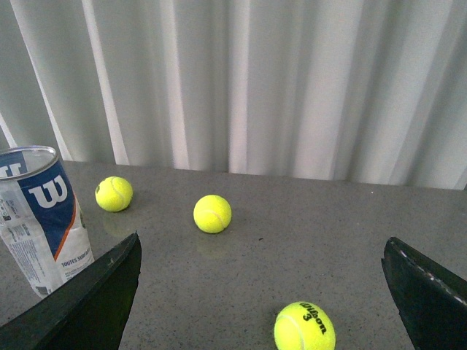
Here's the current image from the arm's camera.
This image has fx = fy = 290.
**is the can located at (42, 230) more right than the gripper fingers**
no

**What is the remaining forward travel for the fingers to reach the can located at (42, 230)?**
6.0 inches forward.

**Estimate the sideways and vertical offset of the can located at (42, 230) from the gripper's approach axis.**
8.0 inches left, 4.8 inches down.

